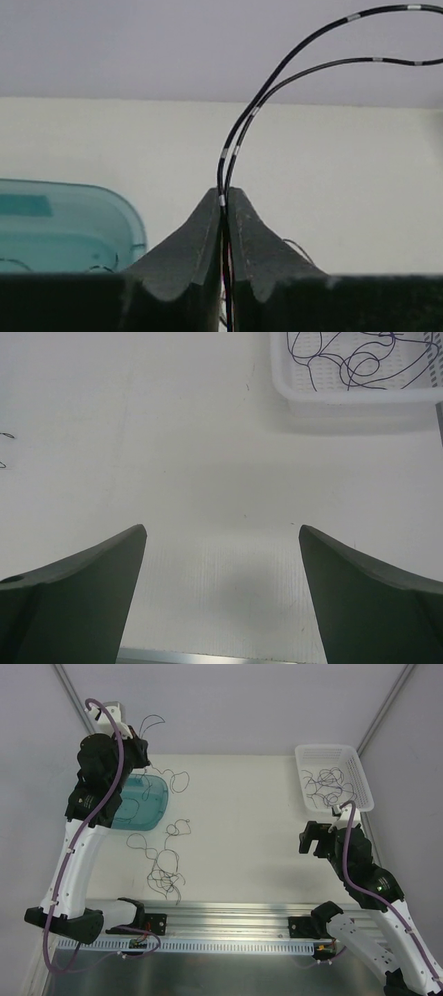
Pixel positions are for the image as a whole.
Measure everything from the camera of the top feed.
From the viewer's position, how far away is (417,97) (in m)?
0.783

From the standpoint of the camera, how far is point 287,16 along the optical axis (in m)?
0.593

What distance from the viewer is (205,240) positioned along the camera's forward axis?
9.5cm

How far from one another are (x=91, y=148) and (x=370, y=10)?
1.514 feet

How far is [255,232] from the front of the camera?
0.100m

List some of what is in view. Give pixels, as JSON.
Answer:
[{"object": "raised cable", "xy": [409, 6]}]

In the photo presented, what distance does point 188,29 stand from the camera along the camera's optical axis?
602 millimetres

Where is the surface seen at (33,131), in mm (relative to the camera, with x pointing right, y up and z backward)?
(-299, 55, -670)

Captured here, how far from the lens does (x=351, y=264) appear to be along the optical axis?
2.056 feet

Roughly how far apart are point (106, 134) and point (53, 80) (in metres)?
0.117

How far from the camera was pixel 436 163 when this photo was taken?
752 mm

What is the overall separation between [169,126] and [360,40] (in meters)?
0.328

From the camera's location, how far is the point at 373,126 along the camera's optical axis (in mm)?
775

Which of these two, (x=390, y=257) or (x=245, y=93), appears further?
(x=245, y=93)

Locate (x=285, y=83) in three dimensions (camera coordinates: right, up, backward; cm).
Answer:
(9.9, 13.5, -70.4)

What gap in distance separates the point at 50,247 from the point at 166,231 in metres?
0.154

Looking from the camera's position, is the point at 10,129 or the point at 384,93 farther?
the point at 384,93

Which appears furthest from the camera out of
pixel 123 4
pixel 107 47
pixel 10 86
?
pixel 10 86
